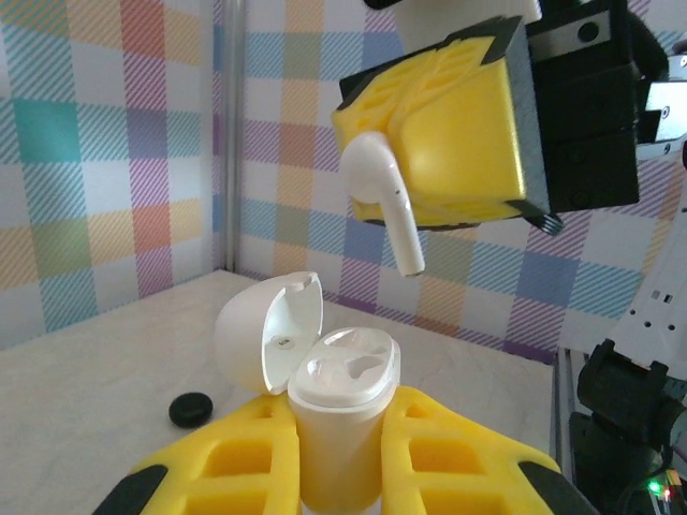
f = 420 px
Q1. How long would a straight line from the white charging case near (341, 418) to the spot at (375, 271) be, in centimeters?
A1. 81.8cm

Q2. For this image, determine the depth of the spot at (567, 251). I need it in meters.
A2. 0.718m

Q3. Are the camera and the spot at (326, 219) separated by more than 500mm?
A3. Yep

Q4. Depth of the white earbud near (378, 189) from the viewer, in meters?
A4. 0.091m

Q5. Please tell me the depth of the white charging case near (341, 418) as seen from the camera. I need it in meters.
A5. 0.075m

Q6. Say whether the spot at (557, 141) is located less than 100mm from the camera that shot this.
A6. Nope

